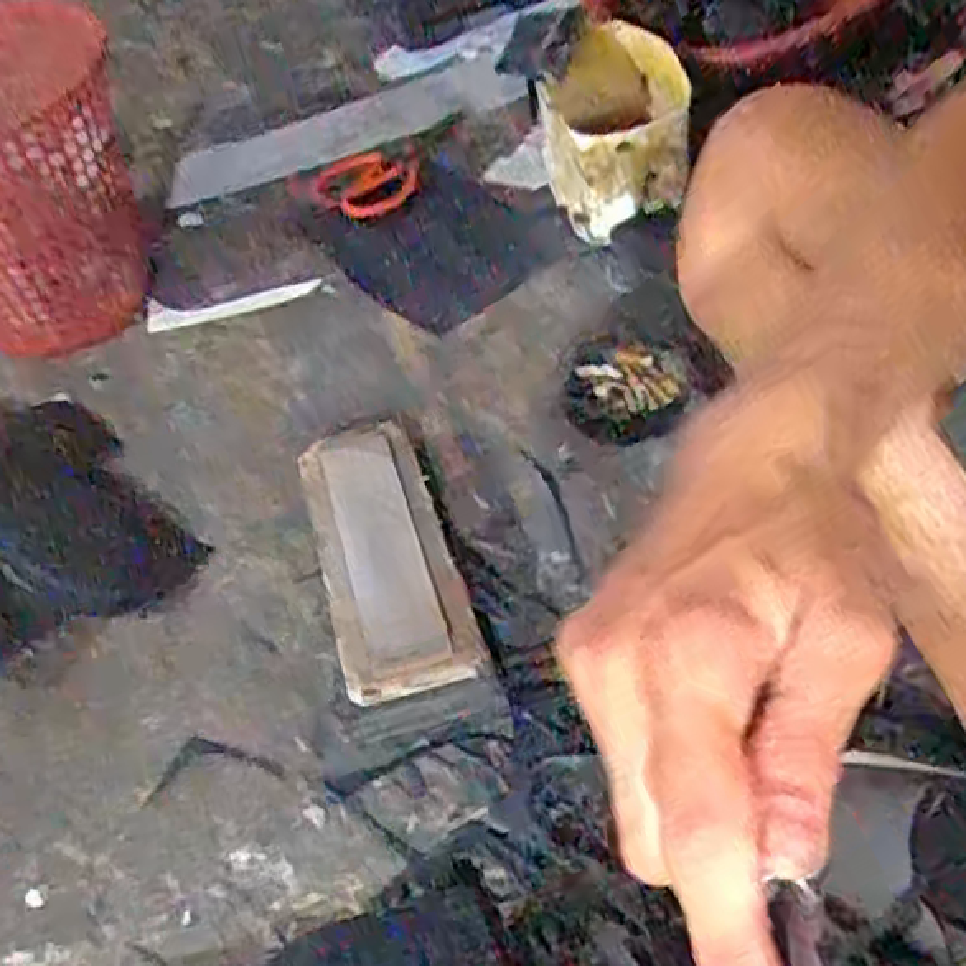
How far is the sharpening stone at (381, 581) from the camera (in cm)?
72.8
